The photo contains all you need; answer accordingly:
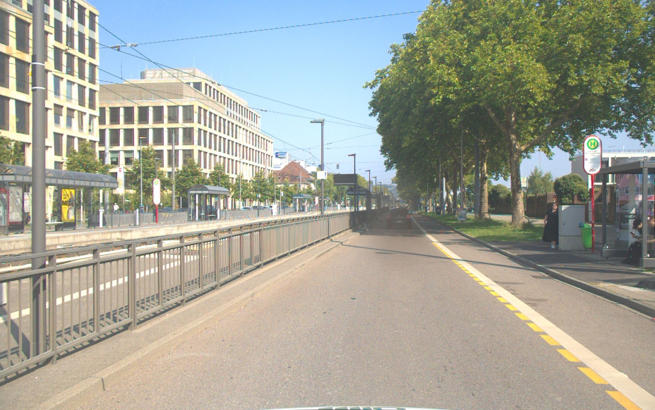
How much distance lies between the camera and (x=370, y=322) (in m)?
7.28

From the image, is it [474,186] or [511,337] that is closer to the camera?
[511,337]

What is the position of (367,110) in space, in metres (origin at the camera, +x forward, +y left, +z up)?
(37.97, -2.42, 6.00)

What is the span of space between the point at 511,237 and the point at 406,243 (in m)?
4.97

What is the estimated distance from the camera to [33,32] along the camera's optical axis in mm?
4792

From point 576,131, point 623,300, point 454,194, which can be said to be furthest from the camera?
point 454,194

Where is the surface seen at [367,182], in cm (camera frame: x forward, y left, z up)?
(5721, -362, 188)

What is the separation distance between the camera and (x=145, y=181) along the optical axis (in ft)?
206

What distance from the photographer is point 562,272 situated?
13.3 metres

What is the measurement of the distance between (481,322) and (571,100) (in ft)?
91.4

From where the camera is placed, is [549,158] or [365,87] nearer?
[365,87]

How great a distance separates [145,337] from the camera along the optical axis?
593 cm

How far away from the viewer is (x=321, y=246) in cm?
1914

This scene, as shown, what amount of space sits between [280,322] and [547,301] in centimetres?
484

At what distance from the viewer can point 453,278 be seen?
1232cm

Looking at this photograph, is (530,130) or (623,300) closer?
(623,300)

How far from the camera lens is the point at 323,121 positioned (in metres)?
22.1

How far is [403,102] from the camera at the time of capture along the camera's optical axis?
99.6 ft

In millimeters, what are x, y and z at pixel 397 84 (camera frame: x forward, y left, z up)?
(32365, -3830, 6529)

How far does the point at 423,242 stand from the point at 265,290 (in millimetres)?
16425

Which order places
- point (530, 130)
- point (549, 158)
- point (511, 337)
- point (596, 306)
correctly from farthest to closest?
point (549, 158) → point (530, 130) → point (596, 306) → point (511, 337)

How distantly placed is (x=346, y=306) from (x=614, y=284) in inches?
236

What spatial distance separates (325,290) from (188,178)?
68604 millimetres
